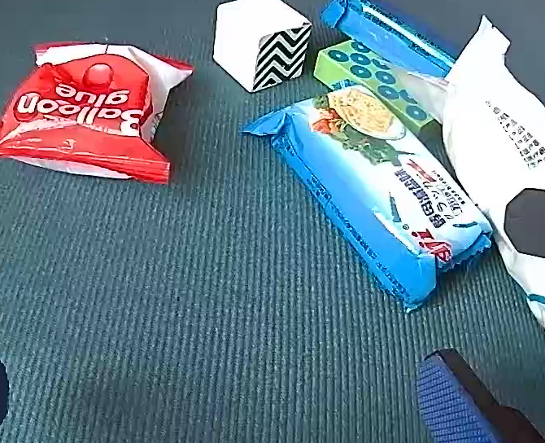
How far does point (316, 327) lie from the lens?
5.96 inches

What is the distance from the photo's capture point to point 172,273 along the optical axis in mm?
154

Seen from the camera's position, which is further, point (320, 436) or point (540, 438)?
point (320, 436)

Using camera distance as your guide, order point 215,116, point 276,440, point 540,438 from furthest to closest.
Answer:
point 215,116 > point 276,440 > point 540,438

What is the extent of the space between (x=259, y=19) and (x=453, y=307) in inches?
5.42

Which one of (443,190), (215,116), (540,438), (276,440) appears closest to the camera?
(540,438)

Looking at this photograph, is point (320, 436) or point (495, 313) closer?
point (320, 436)

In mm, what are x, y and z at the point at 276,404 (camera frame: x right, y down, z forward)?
(2, 51, 134)

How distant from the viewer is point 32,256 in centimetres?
14.8

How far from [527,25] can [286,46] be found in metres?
0.237

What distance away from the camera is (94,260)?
152mm

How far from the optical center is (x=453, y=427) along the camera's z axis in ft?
0.309

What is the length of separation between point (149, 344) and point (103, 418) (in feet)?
0.084

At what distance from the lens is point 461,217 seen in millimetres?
159

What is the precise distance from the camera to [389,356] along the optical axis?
5.87 inches

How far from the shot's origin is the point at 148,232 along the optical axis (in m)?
0.162

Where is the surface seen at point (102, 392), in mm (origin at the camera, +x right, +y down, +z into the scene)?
(-46, 47, 127)

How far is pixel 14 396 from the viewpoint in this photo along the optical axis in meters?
0.120

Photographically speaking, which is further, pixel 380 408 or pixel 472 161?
pixel 472 161

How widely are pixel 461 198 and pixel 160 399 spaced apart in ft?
0.379

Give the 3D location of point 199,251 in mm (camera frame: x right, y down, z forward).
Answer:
(-23, 10, 161)

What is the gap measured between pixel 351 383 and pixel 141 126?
0.106 metres
